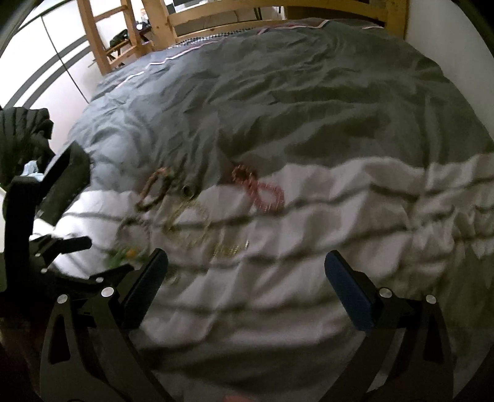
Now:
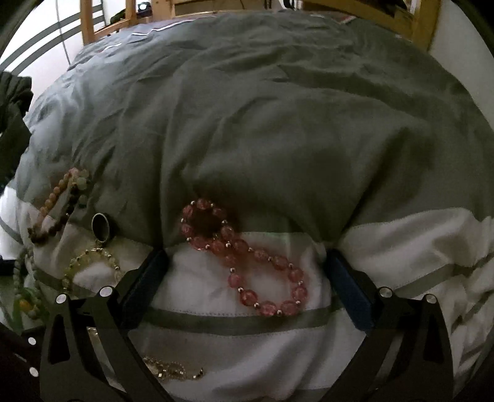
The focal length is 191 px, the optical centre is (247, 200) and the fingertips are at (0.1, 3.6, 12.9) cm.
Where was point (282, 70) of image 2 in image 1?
[273, 96]
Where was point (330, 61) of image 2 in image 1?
[303, 78]
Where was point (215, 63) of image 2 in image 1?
[231, 93]
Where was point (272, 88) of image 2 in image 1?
[268, 109]
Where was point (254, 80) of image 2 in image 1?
[258, 105]
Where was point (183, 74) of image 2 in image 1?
[214, 104]
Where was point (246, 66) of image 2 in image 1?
[250, 93]
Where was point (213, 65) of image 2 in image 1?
[230, 95]
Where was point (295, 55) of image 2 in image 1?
[279, 80]
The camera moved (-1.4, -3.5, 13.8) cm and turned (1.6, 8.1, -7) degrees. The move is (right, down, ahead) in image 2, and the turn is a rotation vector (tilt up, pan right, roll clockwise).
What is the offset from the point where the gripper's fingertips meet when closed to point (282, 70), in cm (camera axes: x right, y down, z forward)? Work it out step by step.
Match in image 1: (273, 96)
Lens distortion: too large to triangulate
Estimated depth ≈ 16.1 cm
Right of the camera ≈ 3.7 cm
Down from the camera ≈ -13.2 cm
Offset = (right, down, depth) − fingertips = (3.7, -13.2, 16.1) − (0.1, 3.6, 12.9) = (3.6, -16.8, 3.2) cm
Between the fingers? no
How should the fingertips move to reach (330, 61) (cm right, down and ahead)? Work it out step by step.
Match in image 1: (303, 78)
Lens distortion: too large to triangulate
Estimated depth ≈ 17.3 cm
Right of the camera ≈ 10.3 cm
Down from the camera ≈ -17.1 cm
Offset = (right, down, depth) − fingertips = (10.3, -17.1, 17.3) − (0.1, 3.6, 12.9) = (10.2, -20.7, 4.4) cm
Between the fingers? no
